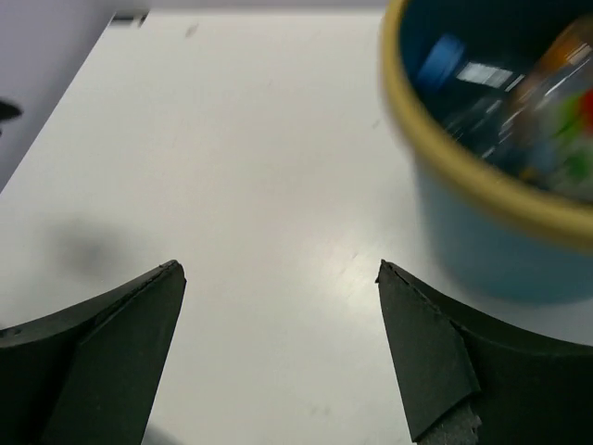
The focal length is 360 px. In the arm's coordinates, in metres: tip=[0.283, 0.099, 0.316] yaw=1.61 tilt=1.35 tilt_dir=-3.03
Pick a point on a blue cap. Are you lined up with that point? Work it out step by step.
Blue cap: at (441, 62)
Where the gripper would land if it went straight down: (372, 353)
Error right in the picture ≈ 0.096 m
Error up in the picture ≈ 0.196 m
Picture right, in the arm's axes = (cos(yaw), sin(yaw)) = (cos(1.61), sin(1.61)) = (-0.039, 0.999)
Picture up, in the arm's axes = (-sin(yaw), cos(yaw)) = (-0.999, -0.039)
Move = error right × picture right + error up × picture up = 0.096 × (-0.039, 0.999) + 0.196 × (-0.999, -0.039) = (-0.200, 0.088) m
Goal = tip + move = (0.283, 0.099) + (-0.200, 0.088) = (0.083, 0.187) m
Distance to move = √((-0.200)² + 0.088²) = 0.219 m
Lined up (within 0.02 m)? 0.219 ≥ 0.02, so no
